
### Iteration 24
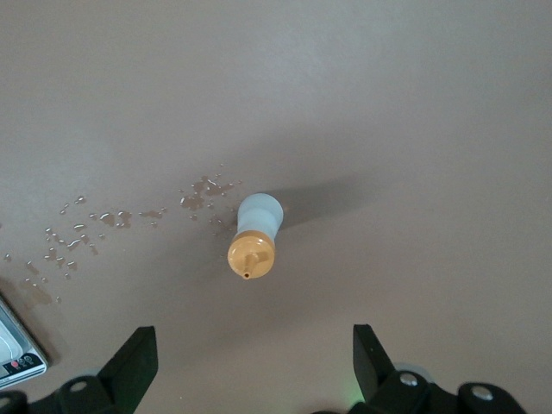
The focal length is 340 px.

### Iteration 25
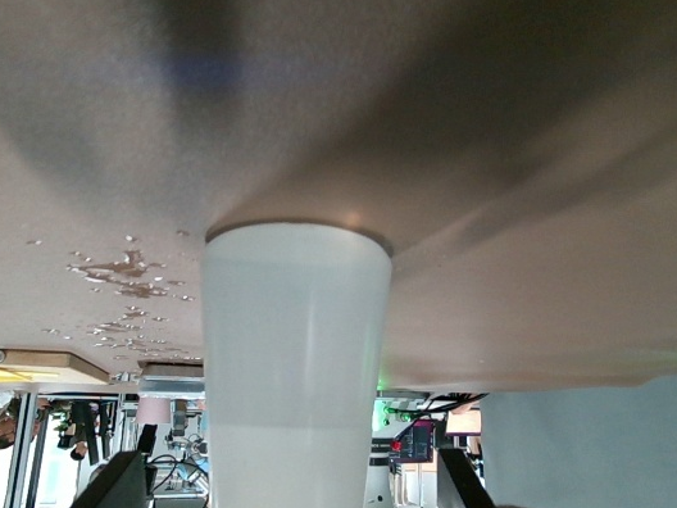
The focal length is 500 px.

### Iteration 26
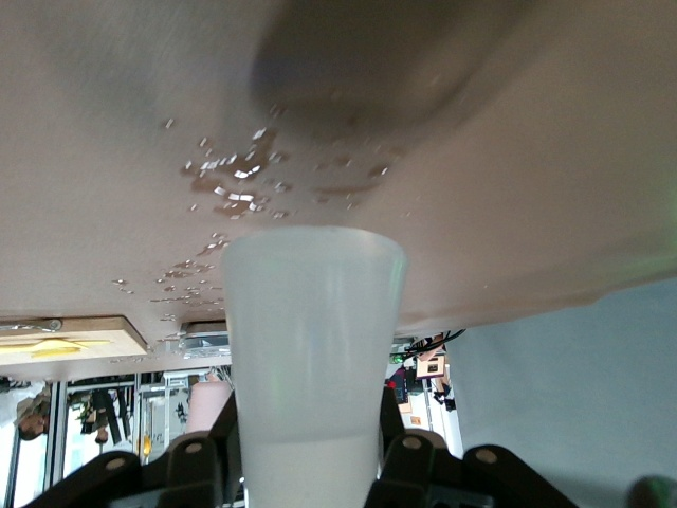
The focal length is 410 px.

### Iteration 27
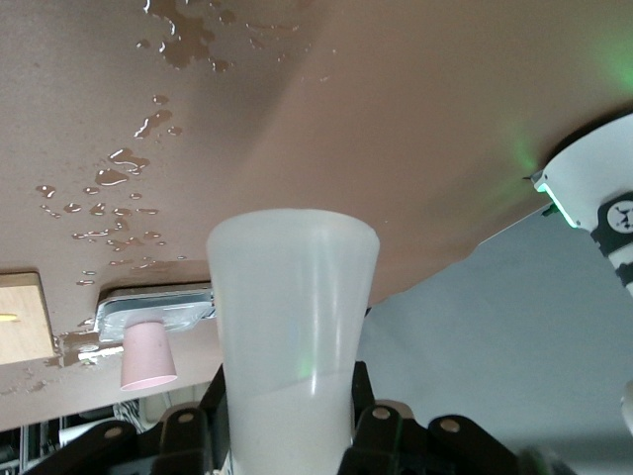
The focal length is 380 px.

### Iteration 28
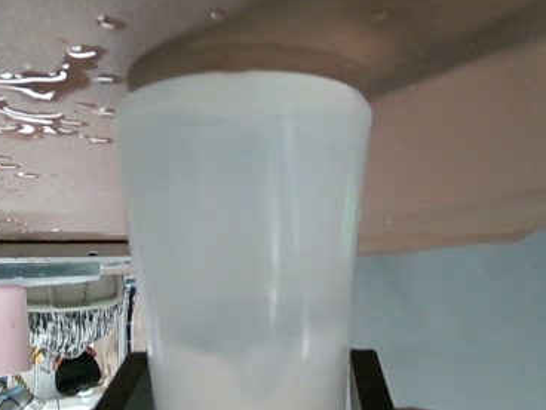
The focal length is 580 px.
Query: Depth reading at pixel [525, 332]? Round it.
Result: Roughly 60 inches from the viewpoint.
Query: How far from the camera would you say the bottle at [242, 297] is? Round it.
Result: 5 inches.
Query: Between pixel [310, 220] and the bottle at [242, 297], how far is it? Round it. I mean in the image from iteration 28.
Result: 1 inch
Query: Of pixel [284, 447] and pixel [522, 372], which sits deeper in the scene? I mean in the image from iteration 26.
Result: Pixel [522, 372] is farther.
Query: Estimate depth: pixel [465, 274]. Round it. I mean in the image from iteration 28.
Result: Close to 67 inches.
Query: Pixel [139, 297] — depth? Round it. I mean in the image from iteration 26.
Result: The depth is 16 inches.
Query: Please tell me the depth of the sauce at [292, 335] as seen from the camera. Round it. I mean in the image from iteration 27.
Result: Approximately 5 inches.
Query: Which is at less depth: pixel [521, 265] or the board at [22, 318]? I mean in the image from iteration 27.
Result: I'd say the board at [22, 318].
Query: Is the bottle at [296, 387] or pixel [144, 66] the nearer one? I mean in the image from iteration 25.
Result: Pixel [144, 66], I think.
